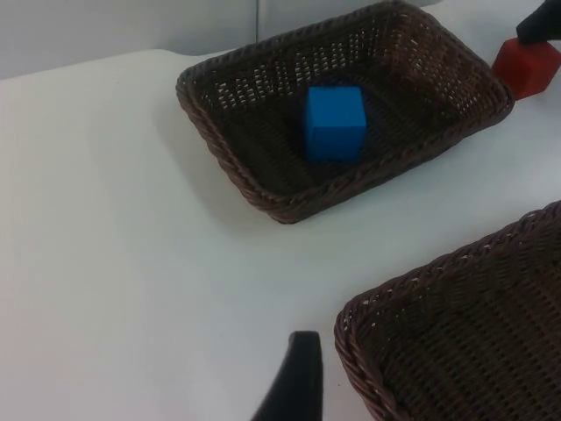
(1) Could you tell me the width of the blue cube @ (336, 118), in mm? Return JSON.
Solution: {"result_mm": 55}
(2) How far off is the blue cube @ (336, 118) from whoever took this picture, in mm? Return JSON.
Solution: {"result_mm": 492}
(3) Work out how far the blue cube @ (336, 118) is from the red cube @ (527, 67). Answer in mm. Return JSON.
Solution: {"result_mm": 249}
